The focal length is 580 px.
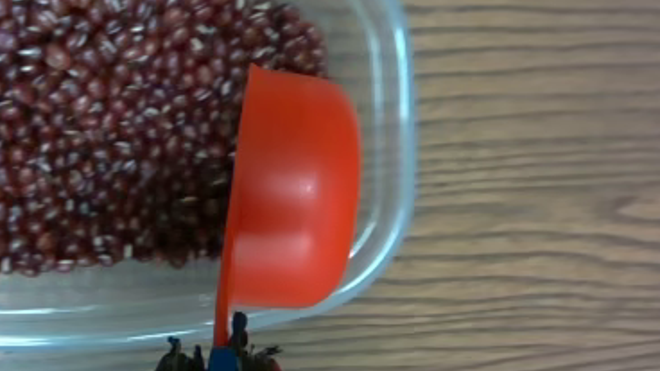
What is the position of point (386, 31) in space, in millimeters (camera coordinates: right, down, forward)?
(16, -45, 173)

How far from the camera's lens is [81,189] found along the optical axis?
7.23 inches

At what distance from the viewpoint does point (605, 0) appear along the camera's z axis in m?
0.282

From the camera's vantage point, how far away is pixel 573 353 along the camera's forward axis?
0.983 feet

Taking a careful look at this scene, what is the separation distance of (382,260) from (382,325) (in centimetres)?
9.7

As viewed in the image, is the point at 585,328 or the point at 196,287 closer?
the point at 196,287

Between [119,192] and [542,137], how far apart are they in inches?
7.48

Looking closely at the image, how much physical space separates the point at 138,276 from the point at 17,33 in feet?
0.350

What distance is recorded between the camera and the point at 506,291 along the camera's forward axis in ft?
0.930

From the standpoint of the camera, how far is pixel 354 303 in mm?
259

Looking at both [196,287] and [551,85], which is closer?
[196,287]

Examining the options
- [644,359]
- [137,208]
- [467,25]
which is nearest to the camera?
[137,208]

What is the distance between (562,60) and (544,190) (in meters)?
0.059

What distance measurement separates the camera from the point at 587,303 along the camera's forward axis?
0.299 m

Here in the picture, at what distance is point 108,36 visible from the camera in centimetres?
18.0

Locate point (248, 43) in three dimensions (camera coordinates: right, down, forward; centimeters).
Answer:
(-2.8, -4.8, 19.6)

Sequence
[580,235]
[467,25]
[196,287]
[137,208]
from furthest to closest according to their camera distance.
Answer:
[580,235] → [467,25] → [196,287] → [137,208]

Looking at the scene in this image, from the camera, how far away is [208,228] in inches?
7.93

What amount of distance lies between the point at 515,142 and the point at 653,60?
0.261 feet

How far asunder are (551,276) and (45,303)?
22.6 centimetres

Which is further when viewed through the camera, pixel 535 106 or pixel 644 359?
pixel 644 359

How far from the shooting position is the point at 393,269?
26.4 centimetres

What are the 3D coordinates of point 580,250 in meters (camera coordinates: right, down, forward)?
(0.115, 0.030, 0.294)
